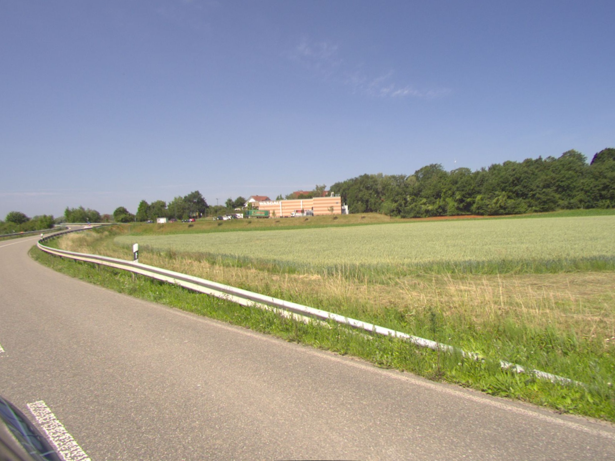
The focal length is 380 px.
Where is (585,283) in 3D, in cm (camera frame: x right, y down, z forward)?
(981, 183, 1321)

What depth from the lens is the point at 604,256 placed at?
54.8 feet

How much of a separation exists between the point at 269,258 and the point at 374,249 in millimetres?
6417

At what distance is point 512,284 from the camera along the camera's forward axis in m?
13.5

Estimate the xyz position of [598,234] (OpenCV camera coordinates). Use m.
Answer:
(20.10, 0.27, 25.82)

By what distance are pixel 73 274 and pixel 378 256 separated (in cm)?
1312

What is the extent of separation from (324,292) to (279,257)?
9.29 m

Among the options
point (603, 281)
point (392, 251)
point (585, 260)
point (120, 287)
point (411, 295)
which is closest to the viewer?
point (120, 287)

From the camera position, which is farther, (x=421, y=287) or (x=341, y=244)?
(x=341, y=244)

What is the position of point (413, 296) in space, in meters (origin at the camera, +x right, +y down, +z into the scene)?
(3.37, 2.04, 12.04)

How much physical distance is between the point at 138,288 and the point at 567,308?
11.0 m

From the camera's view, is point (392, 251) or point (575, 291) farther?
point (392, 251)

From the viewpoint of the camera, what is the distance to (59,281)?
13790mm

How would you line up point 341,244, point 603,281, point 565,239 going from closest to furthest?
point 603,281 → point 565,239 → point 341,244

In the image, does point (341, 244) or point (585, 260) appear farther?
point (341, 244)

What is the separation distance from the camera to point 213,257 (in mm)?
24246

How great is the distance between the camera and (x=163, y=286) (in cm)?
1070

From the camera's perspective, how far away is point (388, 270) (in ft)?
52.2

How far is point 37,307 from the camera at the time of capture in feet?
28.0

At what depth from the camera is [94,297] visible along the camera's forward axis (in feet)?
32.5

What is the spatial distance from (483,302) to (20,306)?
11478 mm

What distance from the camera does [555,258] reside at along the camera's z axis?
54.5 feet

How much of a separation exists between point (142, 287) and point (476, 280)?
11.9 meters
